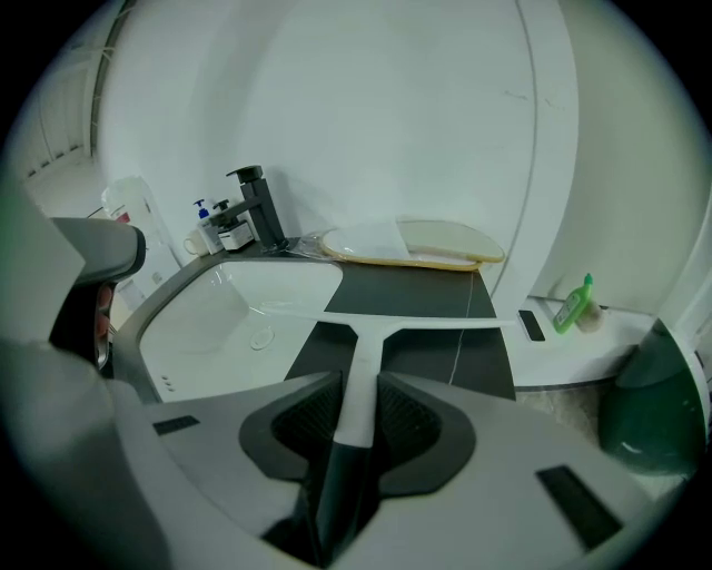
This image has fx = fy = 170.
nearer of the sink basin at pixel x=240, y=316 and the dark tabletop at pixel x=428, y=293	the dark tabletop
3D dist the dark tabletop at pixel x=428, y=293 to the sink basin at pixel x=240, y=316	464 millimeters
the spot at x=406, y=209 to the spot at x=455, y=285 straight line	176 millimeters
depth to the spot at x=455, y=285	190 millimeters
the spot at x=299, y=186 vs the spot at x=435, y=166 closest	the spot at x=435, y=166
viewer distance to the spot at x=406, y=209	291 millimeters
